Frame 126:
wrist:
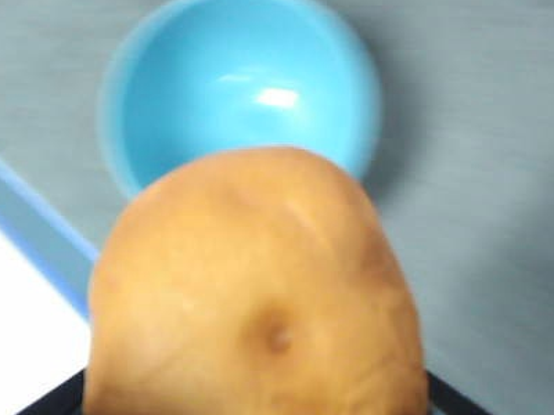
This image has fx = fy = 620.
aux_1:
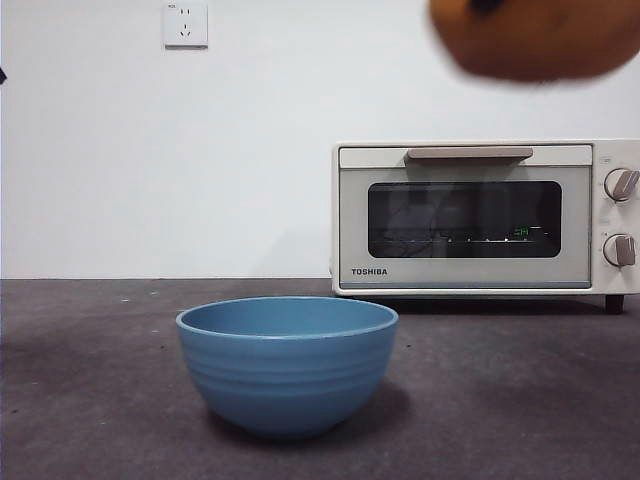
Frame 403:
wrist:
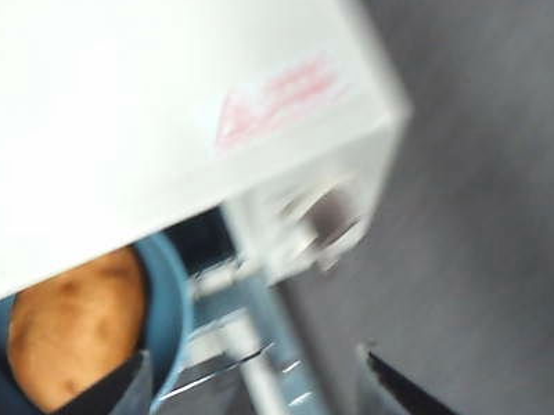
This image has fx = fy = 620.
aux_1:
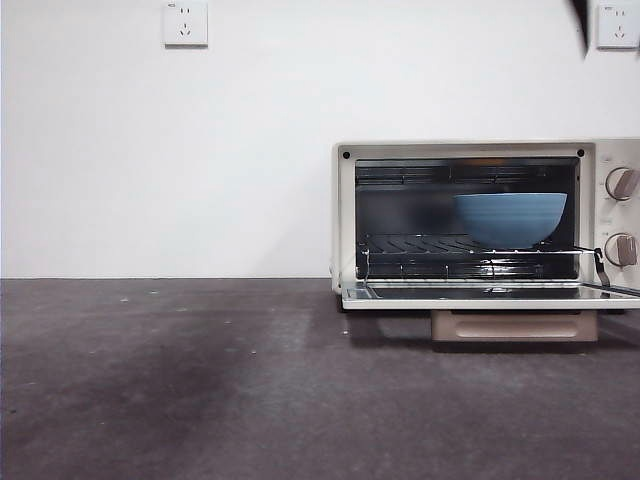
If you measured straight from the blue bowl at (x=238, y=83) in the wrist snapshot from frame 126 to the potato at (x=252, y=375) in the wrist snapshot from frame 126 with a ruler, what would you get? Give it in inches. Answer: Approximately 10.5 in.
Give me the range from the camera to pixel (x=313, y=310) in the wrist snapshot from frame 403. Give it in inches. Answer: Roughly 16.4 in from the viewpoint.
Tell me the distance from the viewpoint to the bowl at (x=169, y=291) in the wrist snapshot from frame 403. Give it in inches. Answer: That's 11.2 in.
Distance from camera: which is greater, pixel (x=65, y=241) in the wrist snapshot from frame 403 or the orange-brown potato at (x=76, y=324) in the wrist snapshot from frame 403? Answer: The orange-brown potato at (x=76, y=324) in the wrist snapshot from frame 403 is further away.
